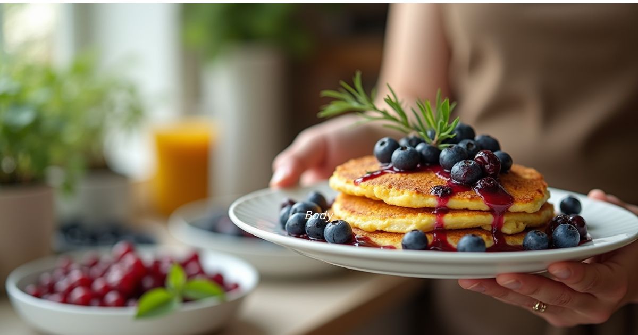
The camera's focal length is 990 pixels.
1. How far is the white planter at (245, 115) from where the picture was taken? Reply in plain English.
Roughly 49.7 inches from the viewpoint.
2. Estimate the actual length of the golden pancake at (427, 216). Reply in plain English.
Maybe 5.0 inches.
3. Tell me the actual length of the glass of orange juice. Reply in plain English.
Roughly 4.3 inches at its longest.
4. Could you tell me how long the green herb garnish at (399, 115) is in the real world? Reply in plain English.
Around 3.4 inches long.
